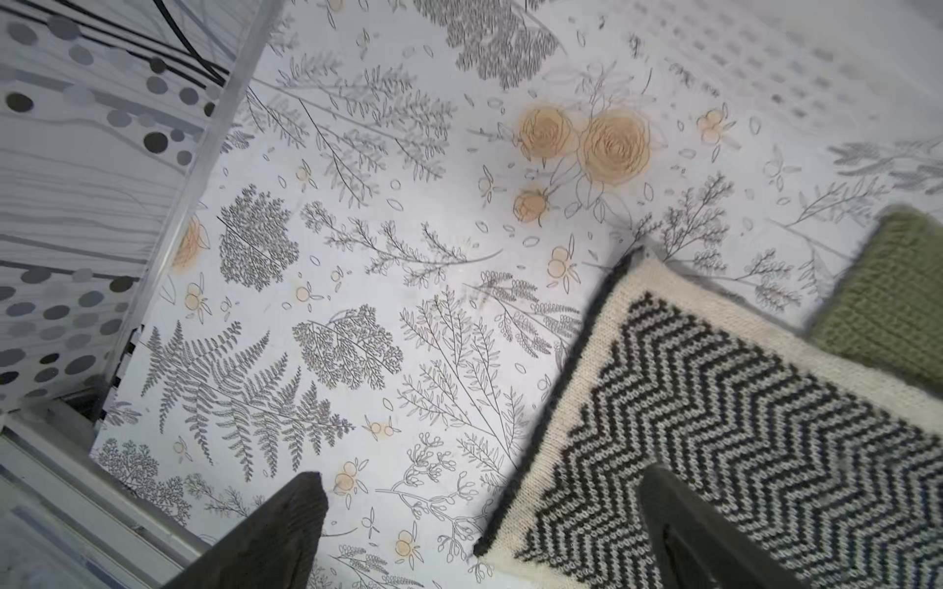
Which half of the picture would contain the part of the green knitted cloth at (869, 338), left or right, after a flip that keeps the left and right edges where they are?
right
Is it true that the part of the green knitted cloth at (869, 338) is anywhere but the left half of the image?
yes
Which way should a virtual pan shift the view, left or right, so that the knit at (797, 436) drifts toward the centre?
right
